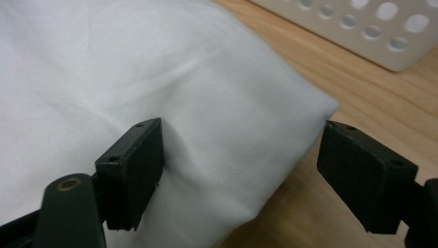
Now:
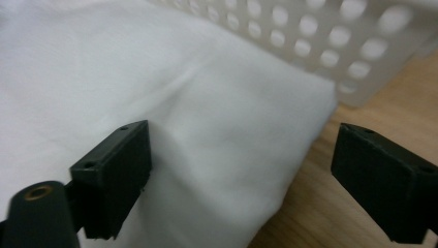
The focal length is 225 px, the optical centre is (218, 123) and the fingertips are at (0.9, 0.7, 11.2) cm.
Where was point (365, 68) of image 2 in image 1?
[423, 21]
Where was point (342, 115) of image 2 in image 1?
[383, 77]
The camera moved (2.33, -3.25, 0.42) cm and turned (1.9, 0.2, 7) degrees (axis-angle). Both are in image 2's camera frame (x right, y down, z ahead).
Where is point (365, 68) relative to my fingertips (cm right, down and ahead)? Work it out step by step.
Match in image 1: (423, 21)
Lens distortion: small
Without the rotation = (423, 21) rotated by (-1.9, -0.2, -7) degrees = (405, 7)
Disparity in y = 7 - 68 = -61 px
Pixels from centre = 7 - 123 = -116 px
Depth = (focal length * move down - pixels from centre * move ahead) / disparity = (225 * (-3.25) - (-116) * 0.42) / (-61) = (-731.25 - (-48.72)) / (-61) = -682.53 / (-61) = 11.2 cm
Right of the camera = (x - centre x) * depth / focal length = (365 - 218) * 11.2 / 225 = 7.3 cm
Down from the camera = (y - centre y) * depth / focal length = (68 - 123) * 11.2 / 225 = -2.7 cm
From the fingertips = (right, down, depth) - fingertips = (7.3, -2.7, 11.2) - (0.9, 0.7, 11.2) = (6.4, -3.4, 0.0) cm
Between the fingers? no
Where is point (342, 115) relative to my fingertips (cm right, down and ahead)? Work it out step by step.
Match in image 1: (383, 77)
Lens distortion: small
Without the rotation = (383, 77) rotated by (-1.9, -0.2, -7) degrees = (374, 65)
Disparity in y = 65 - 115 = -50 px
Pixels from centre = 65 - 123 = -58 px
Depth = (focal length * move down - pixels from centre * move ahead) / disparity = (225 * (-3.25) - (-58) * 0.42) / (-50) = (-731.25 - (-24.36)) / (-50) = -706.89 / (-50) = 14.1 cm
Right of the camera = (x - centre x) * depth / focal length = (342 - 218) * 14.1 / 225 = 7.8 cm
Down from the camera = (y - centre y) * depth / focal length = (115 - 123) * 14.1 / 225 = -0.5 cm
From the fingertips = (right, down, depth) - fingertips = (7.8, -0.5, 14.1) - (0.9, 0.7, 11.2) = (6.9, -1.2, 2.9) cm
Between the fingers? no
